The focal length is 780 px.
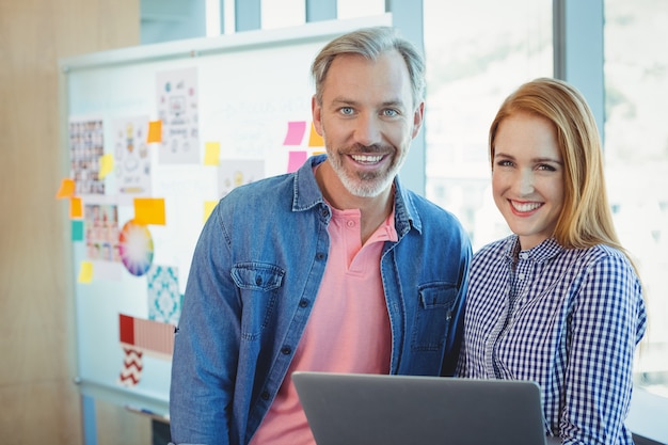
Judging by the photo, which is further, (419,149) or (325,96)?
(419,149)

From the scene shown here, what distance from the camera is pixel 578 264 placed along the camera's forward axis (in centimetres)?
145

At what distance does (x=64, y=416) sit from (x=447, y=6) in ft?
8.77

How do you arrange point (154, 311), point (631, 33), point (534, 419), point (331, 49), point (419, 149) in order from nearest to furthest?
point (534, 419) < point (331, 49) < point (631, 33) < point (419, 149) < point (154, 311)

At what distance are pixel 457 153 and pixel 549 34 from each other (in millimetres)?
655

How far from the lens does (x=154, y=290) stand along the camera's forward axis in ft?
10.8

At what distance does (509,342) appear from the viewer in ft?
5.01

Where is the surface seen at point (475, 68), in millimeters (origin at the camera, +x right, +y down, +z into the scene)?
(572, -622, 3150)

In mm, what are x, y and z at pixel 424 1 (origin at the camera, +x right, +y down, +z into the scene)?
(349, -855, 3014)

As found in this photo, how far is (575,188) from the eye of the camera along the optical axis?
1473mm

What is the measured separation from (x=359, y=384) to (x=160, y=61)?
2304mm

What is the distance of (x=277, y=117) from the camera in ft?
9.34

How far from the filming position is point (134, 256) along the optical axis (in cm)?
337

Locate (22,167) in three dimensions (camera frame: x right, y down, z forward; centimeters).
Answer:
(-151, -27, 379)

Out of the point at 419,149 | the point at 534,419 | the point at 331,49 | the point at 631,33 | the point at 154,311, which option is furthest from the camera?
the point at 154,311

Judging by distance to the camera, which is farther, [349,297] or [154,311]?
[154,311]

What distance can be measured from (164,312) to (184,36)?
8.24 ft

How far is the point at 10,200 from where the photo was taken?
379 centimetres

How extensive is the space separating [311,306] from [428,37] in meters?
1.87

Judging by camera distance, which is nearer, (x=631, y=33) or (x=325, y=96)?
(x=325, y=96)

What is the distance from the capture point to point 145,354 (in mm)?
3371

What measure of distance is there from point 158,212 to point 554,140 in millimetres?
2105

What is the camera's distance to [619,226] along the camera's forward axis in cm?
236
